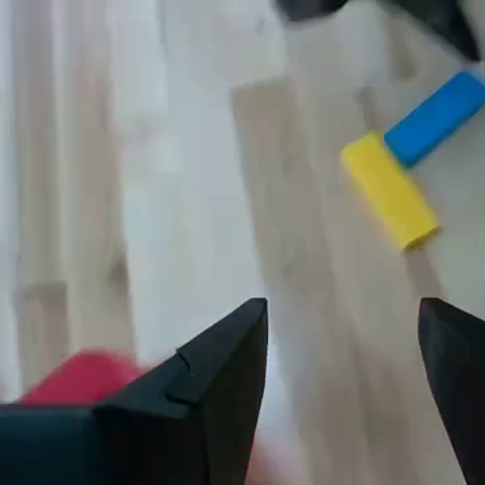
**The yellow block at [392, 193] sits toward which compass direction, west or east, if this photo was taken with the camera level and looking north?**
east

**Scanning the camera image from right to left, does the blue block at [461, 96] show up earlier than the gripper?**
yes

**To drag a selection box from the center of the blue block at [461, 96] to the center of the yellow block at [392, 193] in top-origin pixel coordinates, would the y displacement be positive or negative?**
positive

